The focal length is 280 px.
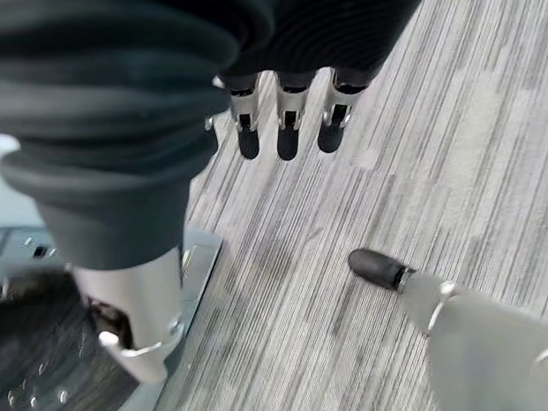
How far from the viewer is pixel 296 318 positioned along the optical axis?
64.4cm

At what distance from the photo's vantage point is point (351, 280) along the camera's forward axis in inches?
24.43

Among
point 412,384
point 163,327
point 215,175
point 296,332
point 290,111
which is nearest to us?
point 163,327

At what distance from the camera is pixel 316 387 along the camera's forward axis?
0.591m

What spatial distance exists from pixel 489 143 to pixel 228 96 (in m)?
0.707

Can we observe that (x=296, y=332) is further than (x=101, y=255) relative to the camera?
Yes

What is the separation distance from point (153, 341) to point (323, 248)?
1.999 ft

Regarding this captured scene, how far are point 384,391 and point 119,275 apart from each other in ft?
2.139

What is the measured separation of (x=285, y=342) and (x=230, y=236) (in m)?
0.311

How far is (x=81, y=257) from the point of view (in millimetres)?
58

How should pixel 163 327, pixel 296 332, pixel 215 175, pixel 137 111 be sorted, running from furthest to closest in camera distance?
pixel 215 175 > pixel 296 332 > pixel 163 327 > pixel 137 111

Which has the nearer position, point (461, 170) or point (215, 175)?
point (461, 170)

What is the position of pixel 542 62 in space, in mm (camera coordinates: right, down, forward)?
(551, -294, 602)

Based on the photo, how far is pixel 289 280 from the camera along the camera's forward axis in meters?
0.675

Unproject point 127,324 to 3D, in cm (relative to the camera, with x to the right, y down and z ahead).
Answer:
(-3.8, 3.0, 6.9)

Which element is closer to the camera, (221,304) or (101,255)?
(101,255)

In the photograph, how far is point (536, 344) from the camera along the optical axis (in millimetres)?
204

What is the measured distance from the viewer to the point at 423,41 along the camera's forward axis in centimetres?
70.9

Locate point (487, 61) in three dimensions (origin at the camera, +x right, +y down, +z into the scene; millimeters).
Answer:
(464, -313, 644)

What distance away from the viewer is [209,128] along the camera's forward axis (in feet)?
0.237

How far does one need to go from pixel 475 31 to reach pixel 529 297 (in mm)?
582

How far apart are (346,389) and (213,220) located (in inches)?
21.16

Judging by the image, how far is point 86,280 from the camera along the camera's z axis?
62 millimetres
